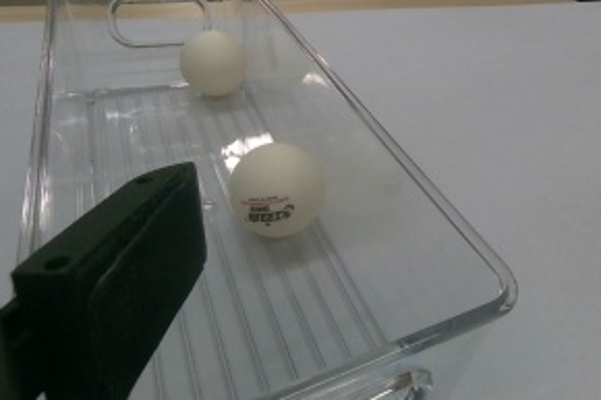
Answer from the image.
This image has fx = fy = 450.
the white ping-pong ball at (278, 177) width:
1.5 inches
